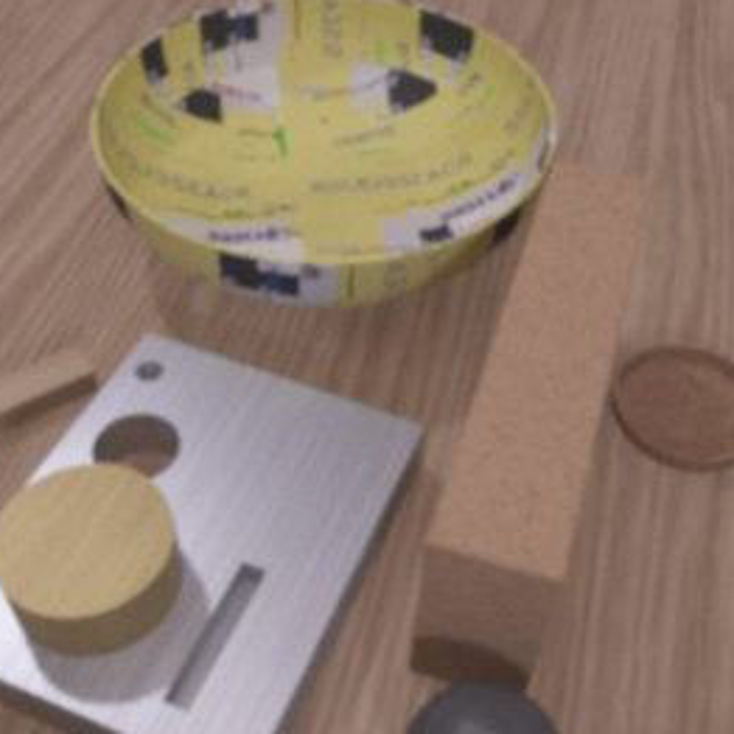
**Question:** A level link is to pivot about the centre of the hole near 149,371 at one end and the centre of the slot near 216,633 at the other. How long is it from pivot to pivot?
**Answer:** 9.5 cm.

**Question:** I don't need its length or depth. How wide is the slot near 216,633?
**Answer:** 0.8 cm.

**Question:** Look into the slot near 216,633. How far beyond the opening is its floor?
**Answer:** 0.9 cm.

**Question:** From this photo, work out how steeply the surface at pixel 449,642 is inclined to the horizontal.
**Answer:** 90°.

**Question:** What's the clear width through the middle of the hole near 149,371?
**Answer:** 0.9 cm.

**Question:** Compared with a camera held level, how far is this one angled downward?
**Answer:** 48°.

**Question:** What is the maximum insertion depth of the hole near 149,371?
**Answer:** 0.7 cm.

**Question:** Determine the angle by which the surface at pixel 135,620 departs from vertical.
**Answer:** 0°.

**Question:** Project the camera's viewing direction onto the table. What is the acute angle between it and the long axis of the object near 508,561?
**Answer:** 16°.

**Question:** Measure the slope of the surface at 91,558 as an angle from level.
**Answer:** 0°.

